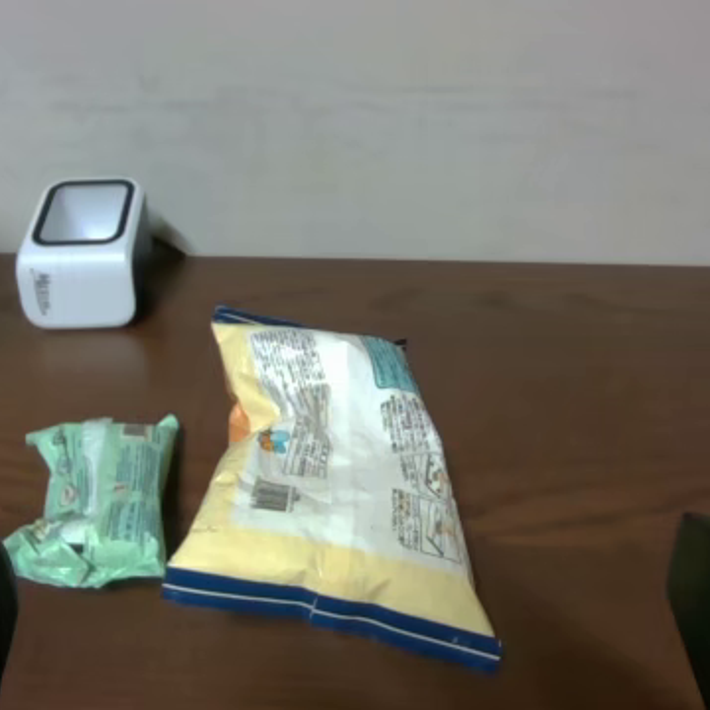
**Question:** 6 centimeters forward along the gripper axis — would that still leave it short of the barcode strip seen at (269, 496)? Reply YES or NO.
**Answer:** YES

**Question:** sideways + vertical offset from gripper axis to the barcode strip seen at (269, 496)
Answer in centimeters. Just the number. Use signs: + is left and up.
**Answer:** (+2.5, -9.3)

